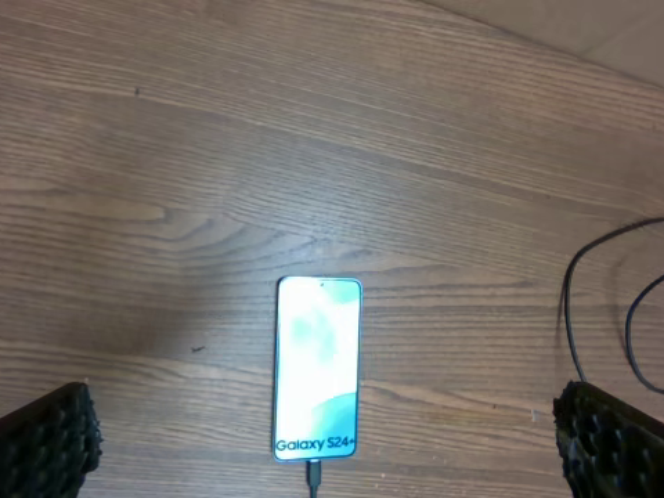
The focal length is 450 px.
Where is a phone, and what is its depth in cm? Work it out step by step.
Pixel: (318, 302)
Opposite edges: (314, 458), (320, 278)
Span in pixels = √((320 − 314)² + (458 − 278)²) = 180 px
Physical span ≈ 15.5 cm
Distance = focal length × physical span ÷ span in pixels = 450 × 15.5 ÷ 180 = 38.8 cm
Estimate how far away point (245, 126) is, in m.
0.39
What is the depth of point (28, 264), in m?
0.34
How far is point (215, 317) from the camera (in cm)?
37.8
